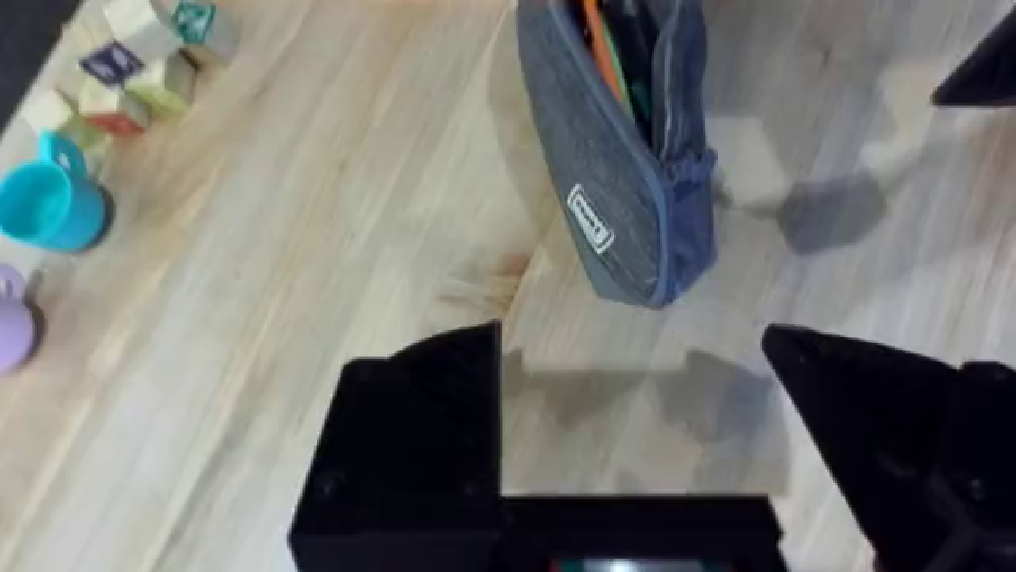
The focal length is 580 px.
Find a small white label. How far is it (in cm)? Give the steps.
Position in the image: (594, 228)
Endpoints: (571, 191), (608, 247)
Size in the image = √((608 - 571)² + (247 - 191)²) = 67 px
Actual size ≈ 3.9 cm
Distance = focal length × actual size / size in the image = 580 × 3.9 / 67 = 33.8 cm
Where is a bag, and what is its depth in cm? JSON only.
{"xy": [629, 183], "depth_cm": 28.0}
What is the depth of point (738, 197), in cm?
36.1
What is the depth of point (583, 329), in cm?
35.5
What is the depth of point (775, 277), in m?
0.348
